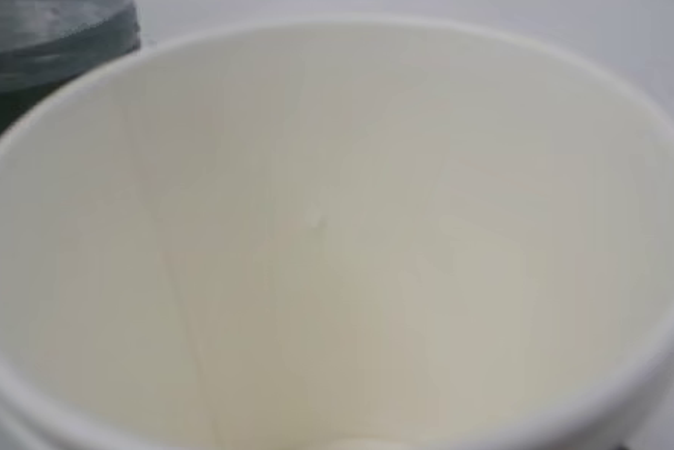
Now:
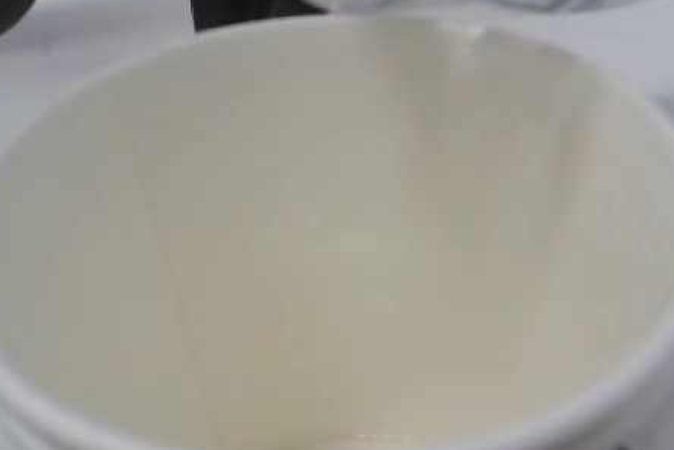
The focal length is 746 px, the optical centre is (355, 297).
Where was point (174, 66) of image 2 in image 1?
moved
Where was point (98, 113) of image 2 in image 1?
moved
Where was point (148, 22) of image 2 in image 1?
out of view
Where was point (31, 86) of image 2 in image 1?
out of view
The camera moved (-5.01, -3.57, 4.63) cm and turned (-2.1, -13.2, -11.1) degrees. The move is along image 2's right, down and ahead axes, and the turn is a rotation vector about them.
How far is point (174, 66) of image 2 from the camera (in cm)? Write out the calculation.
Same point in image 1: it moved, so can't triangulate
Depth by eye ≈ 10.1 cm
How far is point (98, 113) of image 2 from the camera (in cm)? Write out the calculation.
Same point in image 1: it moved, so can't triangulate
Depth by eye ≈ 9.6 cm
